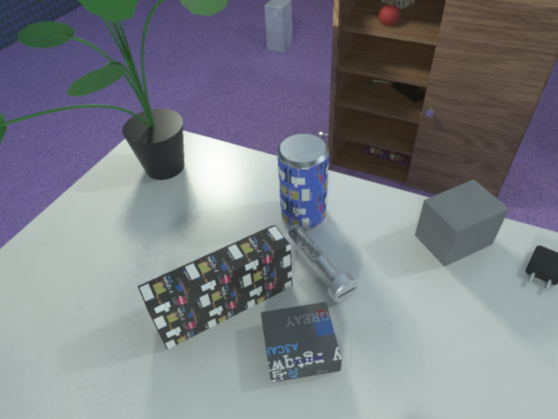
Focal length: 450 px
**Question:** Give me the depth of pixel (335, 273). (in cm)
**Answer:** roughly 54.4 cm

**Question:** is the camera less than 23 cm away from the box @ (218, 285)
**Answer:** nope

**Question:** Give the depth of the bolt @ (327, 270) relative to the camera. (in cm)
**Answer:** roughly 54.8 cm

**Question:** Next: pixel (173, 118) or the block @ (460, 221), which is closer to the camera?
**Answer:** the block @ (460, 221)

